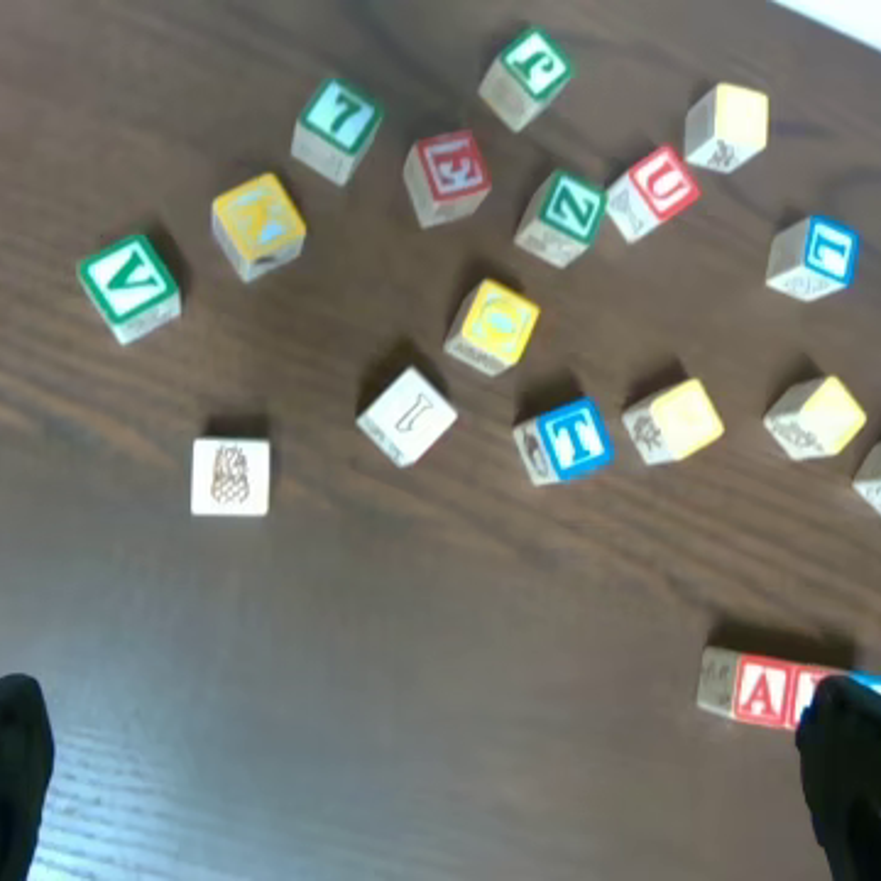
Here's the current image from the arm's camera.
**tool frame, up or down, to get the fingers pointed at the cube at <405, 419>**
down

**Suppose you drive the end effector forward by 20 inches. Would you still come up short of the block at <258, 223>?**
No

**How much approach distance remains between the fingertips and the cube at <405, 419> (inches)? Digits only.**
9.5

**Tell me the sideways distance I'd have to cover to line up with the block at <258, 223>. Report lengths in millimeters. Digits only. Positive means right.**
-68

